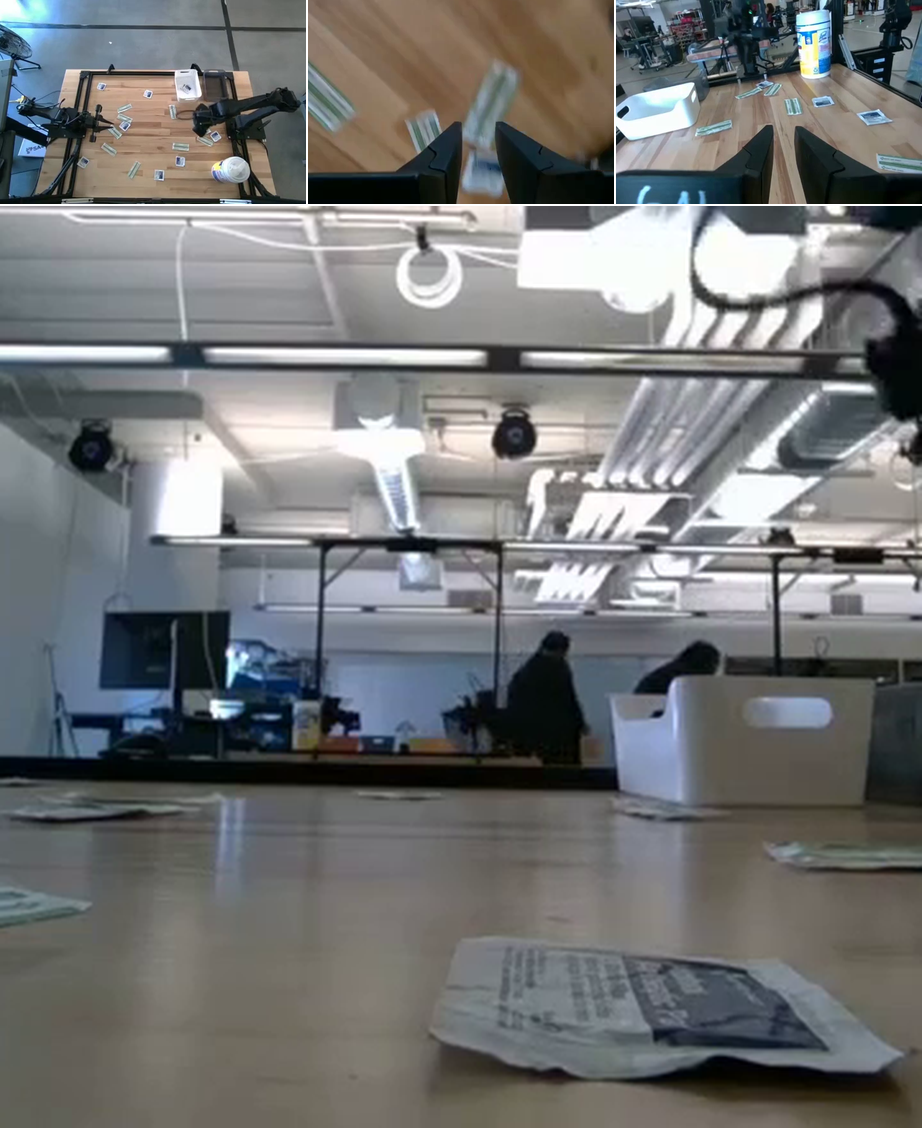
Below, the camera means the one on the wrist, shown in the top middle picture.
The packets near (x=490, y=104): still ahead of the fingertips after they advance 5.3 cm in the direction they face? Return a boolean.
True
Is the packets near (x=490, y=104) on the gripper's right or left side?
Right for the packets near (x=490, y=104).
